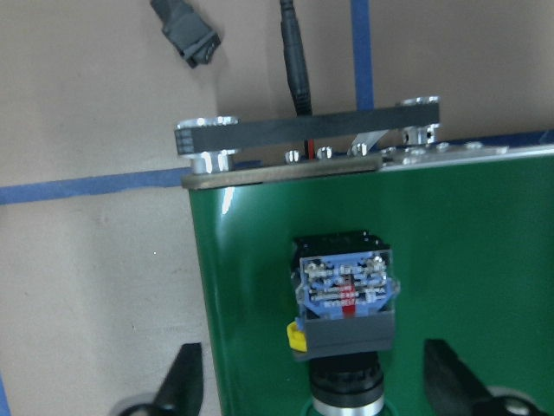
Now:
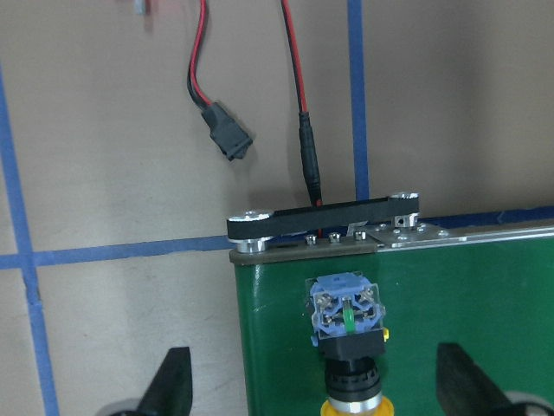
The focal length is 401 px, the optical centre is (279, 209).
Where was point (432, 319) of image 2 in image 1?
[458, 261]
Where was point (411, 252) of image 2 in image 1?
[429, 171]
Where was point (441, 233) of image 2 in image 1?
[470, 145]
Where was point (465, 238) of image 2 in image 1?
[505, 150]
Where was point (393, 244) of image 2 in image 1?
[404, 160]
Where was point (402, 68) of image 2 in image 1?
out of view
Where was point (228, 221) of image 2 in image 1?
[177, 130]
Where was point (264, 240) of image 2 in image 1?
[226, 154]
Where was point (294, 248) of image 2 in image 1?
[269, 166]
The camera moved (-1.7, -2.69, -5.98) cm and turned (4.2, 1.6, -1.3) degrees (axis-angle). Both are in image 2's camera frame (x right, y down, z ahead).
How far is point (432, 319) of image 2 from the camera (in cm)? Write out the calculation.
Match in image 1: (458, 261)
Lens distortion: small
Without the rotation = (458, 261) rotated by (-4.2, -1.6, 1.3) degrees = (445, 294)
Disparity in y = 294 - 319 = -25 px
Pixels from centre = 294 - 209 = 85 px
Depth = (focal length * move down - pixels from centre * move ahead) / disparity = (401 * (-2.69) - 85 * (-5.98)) / (-25) = (-1078.69 - (-508.3)) / (-25) = -570.39 / (-25) = 22.8 cm
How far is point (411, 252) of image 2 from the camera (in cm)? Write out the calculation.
Match in image 1: (429, 171)
Lens distortion: small
Without the rotation = (429, 171) rotated by (-4.2, -1.6, 1.3) degrees = (416, 204)
Disparity in y = 204 - 252 = -48 px
Pixels from centre = 204 - 209 = -5 px
Depth = (focal length * move down - pixels from centre * move ahead) / disparity = (401 * (-2.69) - (-5) * (-5.98)) / (-48) = (-1078.69 - 29.9) / (-48) = -1108.59 / (-48) = 23.1 cm
